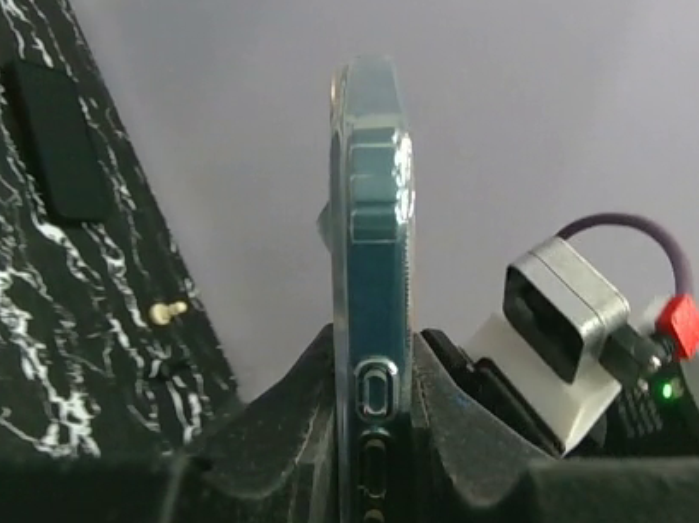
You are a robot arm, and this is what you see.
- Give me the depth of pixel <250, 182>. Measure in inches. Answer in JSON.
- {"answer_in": 29.3}
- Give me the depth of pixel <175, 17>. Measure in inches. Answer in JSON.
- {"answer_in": 28.4}
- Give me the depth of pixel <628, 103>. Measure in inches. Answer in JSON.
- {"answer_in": 24.3}
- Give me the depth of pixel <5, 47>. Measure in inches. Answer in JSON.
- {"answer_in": 23.7}
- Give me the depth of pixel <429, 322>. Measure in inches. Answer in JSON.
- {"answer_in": 28.9}
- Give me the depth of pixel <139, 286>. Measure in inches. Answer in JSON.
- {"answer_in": 26.3}
